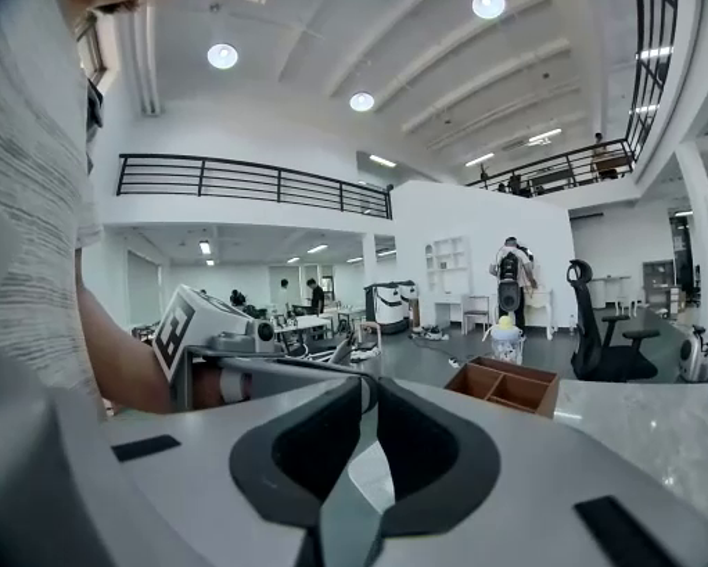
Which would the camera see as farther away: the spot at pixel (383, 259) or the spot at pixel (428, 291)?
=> The spot at pixel (383, 259) lies farther out.
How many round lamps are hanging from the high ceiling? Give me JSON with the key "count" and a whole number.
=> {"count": 3}
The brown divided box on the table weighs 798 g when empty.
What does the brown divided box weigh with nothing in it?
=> The brown divided box weighs 798 g when empty.
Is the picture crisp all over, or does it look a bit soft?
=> The picture looks a bit soft, especially in the background details.
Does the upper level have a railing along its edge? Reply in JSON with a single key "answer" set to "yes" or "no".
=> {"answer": "yes"}
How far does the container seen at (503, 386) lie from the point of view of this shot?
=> Approximately 0.34 metres.
